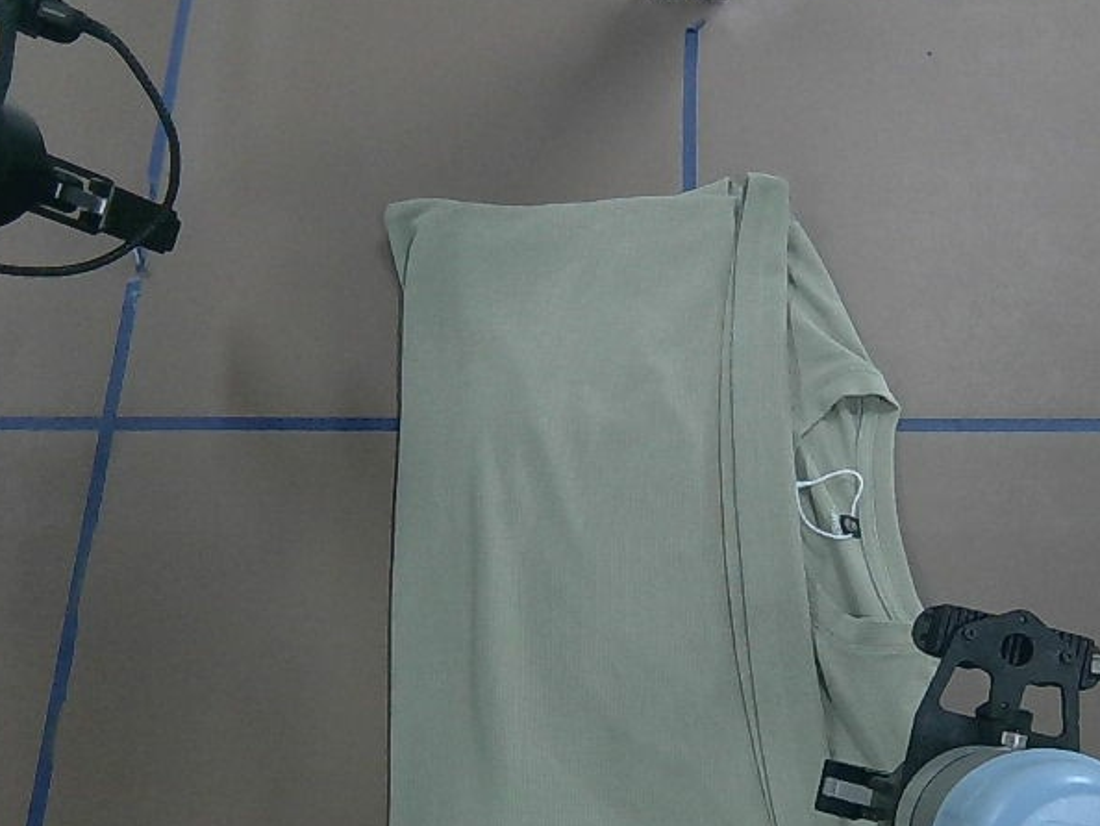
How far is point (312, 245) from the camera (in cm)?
94.5
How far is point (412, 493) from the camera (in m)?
0.865
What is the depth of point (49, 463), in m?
0.889
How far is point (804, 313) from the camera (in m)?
0.928
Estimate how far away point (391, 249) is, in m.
0.938
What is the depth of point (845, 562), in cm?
85.3
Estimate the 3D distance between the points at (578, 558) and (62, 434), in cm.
37.3
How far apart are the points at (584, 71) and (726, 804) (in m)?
0.587
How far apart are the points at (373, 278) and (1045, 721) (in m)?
0.563
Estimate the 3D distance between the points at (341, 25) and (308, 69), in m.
0.051
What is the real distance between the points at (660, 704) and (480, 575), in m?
0.143
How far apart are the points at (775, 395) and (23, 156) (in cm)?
46.9
